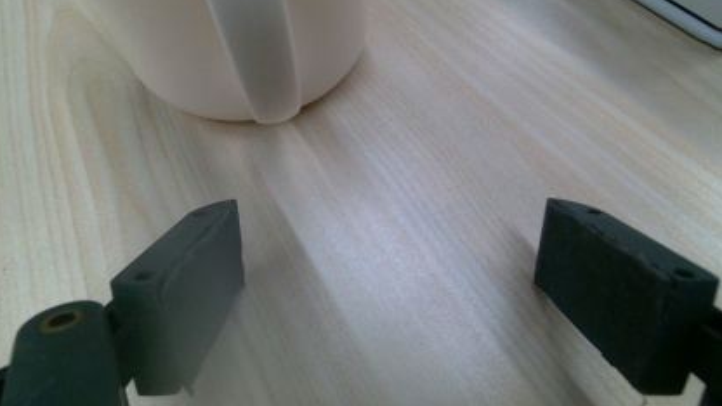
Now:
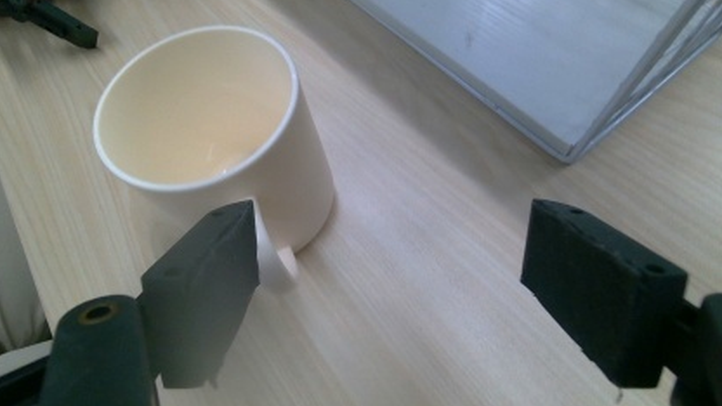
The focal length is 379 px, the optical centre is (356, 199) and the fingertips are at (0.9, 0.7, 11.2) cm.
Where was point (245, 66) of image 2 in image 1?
out of view
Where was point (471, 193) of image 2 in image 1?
[575, 72]
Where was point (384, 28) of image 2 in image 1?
out of view
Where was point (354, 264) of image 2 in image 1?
[387, 142]
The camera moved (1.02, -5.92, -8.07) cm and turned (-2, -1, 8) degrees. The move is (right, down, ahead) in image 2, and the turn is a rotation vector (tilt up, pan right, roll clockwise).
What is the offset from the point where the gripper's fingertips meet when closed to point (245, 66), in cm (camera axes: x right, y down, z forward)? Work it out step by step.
In image 1: out of view, so can't triangulate
Depth by eye ≈ 17.7 cm
Right of the camera = (x - centre x) · depth / focal length = (245 - 356) · 17.7 / 379 = -5.2 cm
Down from the camera = (y - centre y) · depth / focal length = (66 - 199) · 17.7 / 379 = -6.2 cm
Offset = (right, down, depth) - fingertips = (-5.2, -6.2, 17.7) - (0.9, 0.7, 11.2) = (-6.1, -6.9, 6.5) cm
Would closing now pinch that exact spot? no
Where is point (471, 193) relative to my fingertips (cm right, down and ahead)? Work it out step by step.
In image 1: (575, 72)
Lens distortion: small
Corrected for the turn = (575, 72) rotated by (2, 1, -8) degrees = (566, 25)
Parallax in y = 25 - 193 = -168 px
Pixels from centre = 25 - 199 = -174 px
Depth = (focal length · move down - pixels from centre · move ahead) / parallax = (379 · (-5.92) - (-174) · (-8.07)) / (-168) = (-2243.68 - 1404.18) / (-168) = -3647.86 / (-168) = 21.7 cm
Right of the camera = (x - centre x) · depth / focal length = (471 - 356) · 21.7 / 379 = 6.6 cm
Down from the camera = (y - centre y) · depth / focal length = (193 - 199) · 21.7 / 379 = -0.3 cm
Offset = (right, down, depth) - fingertips = (6.6, -0.3, 21.7) - (0.9, 0.7, 11.2) = (5.7, -1.0, 10.5) cm
Would closing now pinch that exact spot? no
